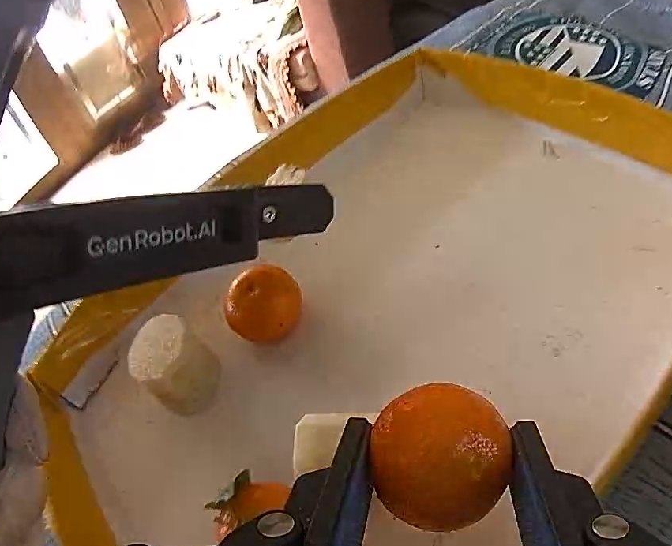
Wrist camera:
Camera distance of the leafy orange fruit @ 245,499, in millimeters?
143

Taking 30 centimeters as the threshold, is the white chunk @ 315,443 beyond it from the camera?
No.

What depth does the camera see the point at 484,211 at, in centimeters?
23.2

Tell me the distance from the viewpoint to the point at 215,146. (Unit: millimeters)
2064

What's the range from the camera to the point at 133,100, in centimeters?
275.2

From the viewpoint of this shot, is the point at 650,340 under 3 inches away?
No.

